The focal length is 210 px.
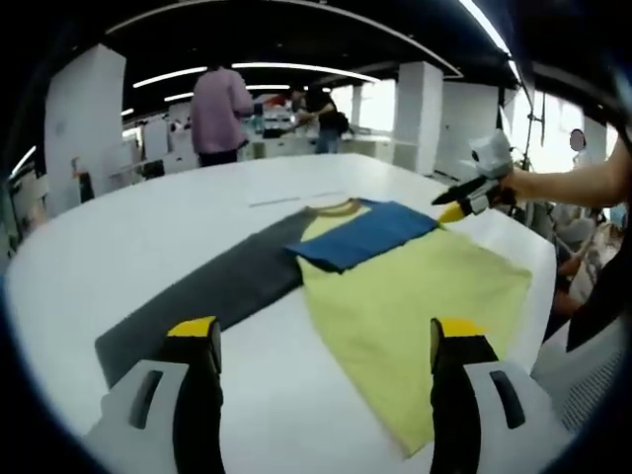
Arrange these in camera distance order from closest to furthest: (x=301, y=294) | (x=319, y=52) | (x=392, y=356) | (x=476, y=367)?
(x=476, y=367) → (x=392, y=356) → (x=301, y=294) → (x=319, y=52)

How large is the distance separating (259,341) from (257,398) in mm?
62

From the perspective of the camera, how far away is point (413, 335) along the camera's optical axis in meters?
0.188

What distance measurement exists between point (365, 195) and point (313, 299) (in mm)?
390

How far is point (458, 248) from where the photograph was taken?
337mm

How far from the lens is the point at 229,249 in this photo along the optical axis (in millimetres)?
310

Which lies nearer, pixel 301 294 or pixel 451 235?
pixel 301 294

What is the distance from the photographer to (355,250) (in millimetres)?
314

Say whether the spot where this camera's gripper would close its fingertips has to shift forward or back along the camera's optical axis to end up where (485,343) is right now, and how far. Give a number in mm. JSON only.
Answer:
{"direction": "back", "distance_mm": 61}

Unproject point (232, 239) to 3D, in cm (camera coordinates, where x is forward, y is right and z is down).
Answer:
(33.6, -15.9, 1.3)

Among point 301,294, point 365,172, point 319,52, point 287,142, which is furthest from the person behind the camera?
point 319,52

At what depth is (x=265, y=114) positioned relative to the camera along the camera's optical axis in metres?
5.116

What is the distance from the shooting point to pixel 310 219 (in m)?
0.403

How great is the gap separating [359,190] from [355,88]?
6.331m

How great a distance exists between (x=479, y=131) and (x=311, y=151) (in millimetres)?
3844

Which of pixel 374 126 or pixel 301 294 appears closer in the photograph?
pixel 301 294

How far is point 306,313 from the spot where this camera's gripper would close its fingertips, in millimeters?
101

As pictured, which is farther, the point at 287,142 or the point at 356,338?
the point at 287,142

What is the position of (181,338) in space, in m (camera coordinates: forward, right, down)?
(0.072, -0.068, 0.050)

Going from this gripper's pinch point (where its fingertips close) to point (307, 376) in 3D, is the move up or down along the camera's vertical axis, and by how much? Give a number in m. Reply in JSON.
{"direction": "down", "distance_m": 0.075}

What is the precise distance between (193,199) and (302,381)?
1.771 ft

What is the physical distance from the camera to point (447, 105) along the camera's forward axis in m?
3.702

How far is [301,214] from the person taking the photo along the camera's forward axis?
0.422m

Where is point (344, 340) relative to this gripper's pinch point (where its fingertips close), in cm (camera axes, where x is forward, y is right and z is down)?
(6.1, 2.1, 5.5)

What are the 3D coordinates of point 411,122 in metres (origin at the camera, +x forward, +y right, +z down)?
(3.847, 1.874, -2.375)

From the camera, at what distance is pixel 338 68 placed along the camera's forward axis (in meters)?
4.273

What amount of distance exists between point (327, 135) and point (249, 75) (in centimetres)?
473.3
